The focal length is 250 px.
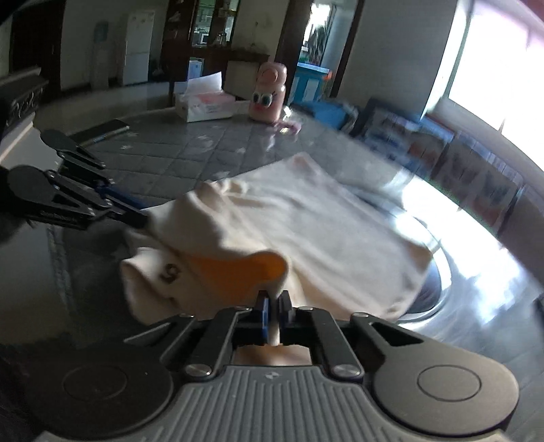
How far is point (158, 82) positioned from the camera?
3.592 m

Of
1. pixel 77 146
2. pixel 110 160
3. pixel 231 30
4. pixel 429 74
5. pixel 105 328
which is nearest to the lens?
pixel 105 328

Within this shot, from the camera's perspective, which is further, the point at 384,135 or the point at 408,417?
the point at 384,135

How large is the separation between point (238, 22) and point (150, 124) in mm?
3066

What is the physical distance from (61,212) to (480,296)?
1.756 feet

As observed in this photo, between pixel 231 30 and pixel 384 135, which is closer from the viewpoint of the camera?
pixel 384 135

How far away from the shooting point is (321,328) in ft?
0.259

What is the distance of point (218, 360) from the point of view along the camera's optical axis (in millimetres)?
60

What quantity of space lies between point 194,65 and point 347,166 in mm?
3922

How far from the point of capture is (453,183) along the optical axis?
138.6cm

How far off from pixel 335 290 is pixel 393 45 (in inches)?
87.78

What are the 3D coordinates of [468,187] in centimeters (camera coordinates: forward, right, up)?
(131.1, 133.4, 32.5)

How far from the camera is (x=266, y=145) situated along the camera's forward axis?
49.0 cm

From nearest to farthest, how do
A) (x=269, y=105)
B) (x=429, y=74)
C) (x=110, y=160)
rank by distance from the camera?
1. (x=110, y=160)
2. (x=269, y=105)
3. (x=429, y=74)

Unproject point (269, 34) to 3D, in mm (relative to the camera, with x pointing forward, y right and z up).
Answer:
(2159, -34, 2252)

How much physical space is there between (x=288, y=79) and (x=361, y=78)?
3.344 ft

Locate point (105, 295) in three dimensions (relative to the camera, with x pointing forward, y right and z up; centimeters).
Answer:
(18.9, -15.2, -5.5)

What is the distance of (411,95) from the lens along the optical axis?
1.584 m

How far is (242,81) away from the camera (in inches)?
105.50

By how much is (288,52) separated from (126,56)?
2.813 metres

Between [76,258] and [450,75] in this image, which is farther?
[450,75]

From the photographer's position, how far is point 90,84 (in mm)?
2928

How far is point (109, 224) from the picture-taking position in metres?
0.249
